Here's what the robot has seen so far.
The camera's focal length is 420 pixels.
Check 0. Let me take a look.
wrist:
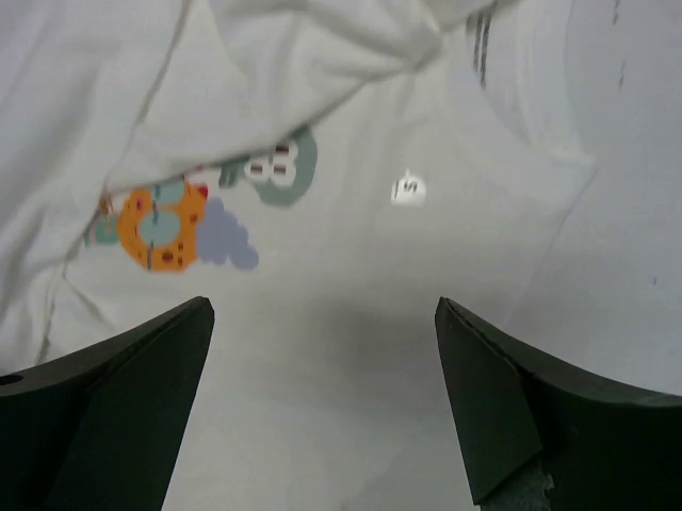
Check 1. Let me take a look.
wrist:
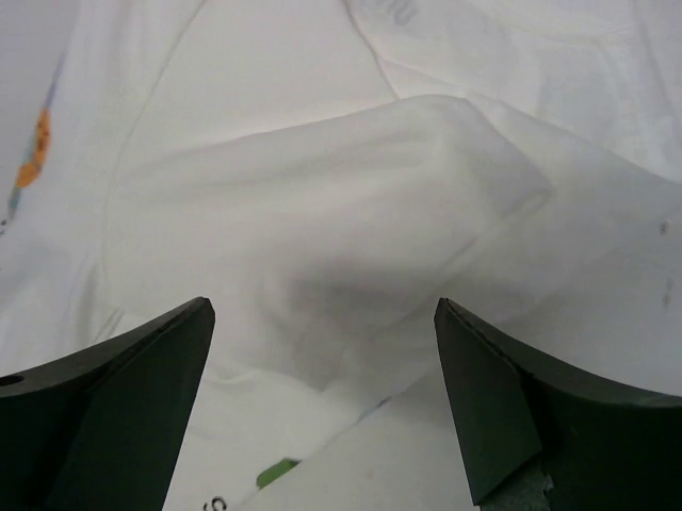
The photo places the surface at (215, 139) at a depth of 23 cm.
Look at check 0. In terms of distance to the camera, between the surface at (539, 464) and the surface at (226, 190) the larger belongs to the surface at (226, 190).
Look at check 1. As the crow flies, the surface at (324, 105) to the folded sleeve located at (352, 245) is 7 cm.
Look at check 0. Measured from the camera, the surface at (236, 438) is 29 cm away.
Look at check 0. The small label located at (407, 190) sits 24 cm from the camera.
